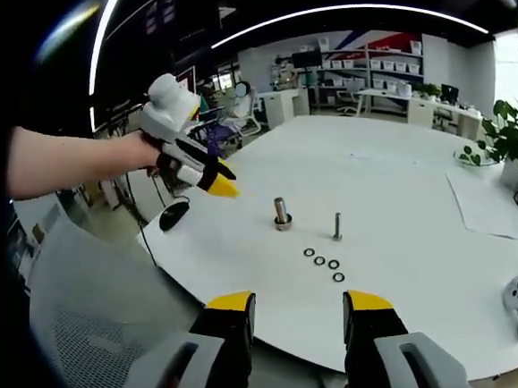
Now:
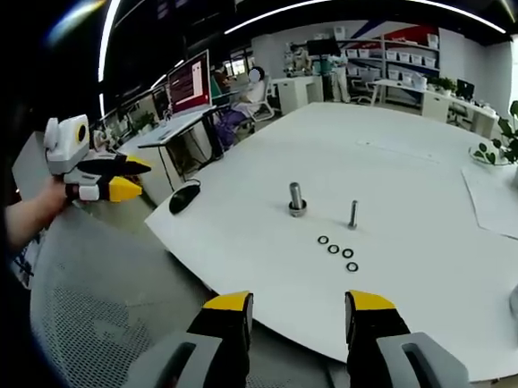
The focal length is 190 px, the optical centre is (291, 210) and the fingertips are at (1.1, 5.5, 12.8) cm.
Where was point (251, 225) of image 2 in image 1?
[239, 240]
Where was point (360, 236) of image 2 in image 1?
[345, 247]
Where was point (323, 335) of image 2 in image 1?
[317, 345]
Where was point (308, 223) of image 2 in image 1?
[293, 237]
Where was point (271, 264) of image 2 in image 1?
[260, 278]
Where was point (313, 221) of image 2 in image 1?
[299, 234]
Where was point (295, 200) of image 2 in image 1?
[280, 215]
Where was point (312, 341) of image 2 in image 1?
[306, 353]
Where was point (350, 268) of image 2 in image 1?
[336, 279]
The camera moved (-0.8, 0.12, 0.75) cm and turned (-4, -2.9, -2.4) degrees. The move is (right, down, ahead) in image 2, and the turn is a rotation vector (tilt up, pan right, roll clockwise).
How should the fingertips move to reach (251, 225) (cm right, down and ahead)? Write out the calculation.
Match in image 1: (239, 240)
Lens distortion: small
With the camera's turn undone = (239, 240) rotated by (4, 2.9, 2.4) degrees = (249, 224)
Shift in x = 249 - 251 = -2 px, too small to triangulate
Depth by eye ≈ 37.1 cm
Right of the camera ≈ -7.9 cm
Down from the camera ≈ 3.1 cm
Offset = (right, down, depth) - fingertips = (-7.9, 3.1, 37.1) - (1.1, 5.5, 12.8) = (-9.0, -2.4, 24.3) cm
Is that point where the fingertips would close? no
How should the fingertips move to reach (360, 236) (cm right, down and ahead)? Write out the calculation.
Match in image 1: (345, 247)
Lens distortion: small
With the camera's turn undone = (345, 247) rotated by (4, 2.9, 2.4) degrees = (354, 236)
Shift in x = 354 - 360 = -6 px, too small to triangulate
Depth by eye ≈ 31.2 cm
Right of the camera ≈ 11.9 cm
Down from the camera ≈ 4.5 cm
Offset = (right, down, depth) - fingertips = (11.9, 4.5, 31.2) - (1.1, 5.5, 12.8) = (10.8, -1.0, 18.4) cm
Is that point where the fingertips would close? no
